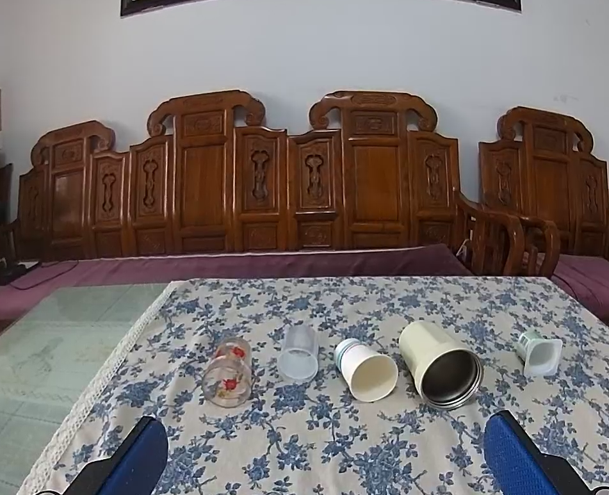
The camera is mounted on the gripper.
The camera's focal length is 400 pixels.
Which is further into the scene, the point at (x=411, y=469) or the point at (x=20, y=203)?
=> The point at (x=20, y=203)
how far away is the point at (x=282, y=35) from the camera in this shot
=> Around 1.52m
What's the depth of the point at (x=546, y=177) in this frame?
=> Around 1.50m
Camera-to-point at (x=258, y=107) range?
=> Around 1.57m
